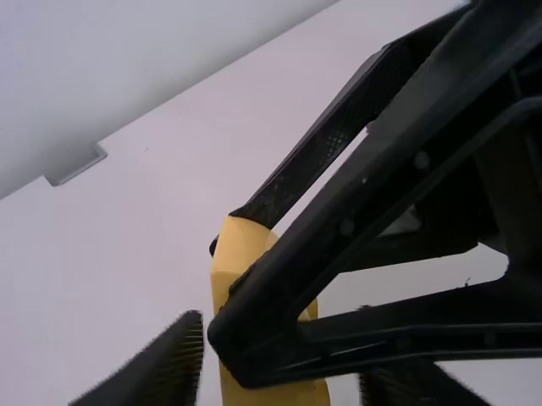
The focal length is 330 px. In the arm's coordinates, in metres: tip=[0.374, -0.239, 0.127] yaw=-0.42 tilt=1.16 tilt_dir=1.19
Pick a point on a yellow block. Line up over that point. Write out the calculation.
Yellow block: pixel (246, 240)
Spot straight below the gripper: (279, 325)
Error right in the image ≈ -0.006 m
Error up in the image ≈ 0.011 m
Image right, in the arm's axes = (cos(yaw), sin(yaw)) = (cos(-0.42), sin(-0.42)) = (0.913, -0.408)
Image up, in the arm's axes = (-sin(yaw), cos(yaw)) = (0.408, 0.913)
Move = error right × image right + error up × image up = -0.006 × (0.913, -0.408) + 0.011 × (0.408, 0.913) = (-0.001, 0.012) m
Goal = tip + move = (0.374, -0.239) + (-0.001, 0.012) = (0.373, -0.227) m
Length of the move = √((-0.001)² + 0.012²) = 0.012 m
Lined up before moving (within 0.02 m)? 0.012 < 0.02, so yes
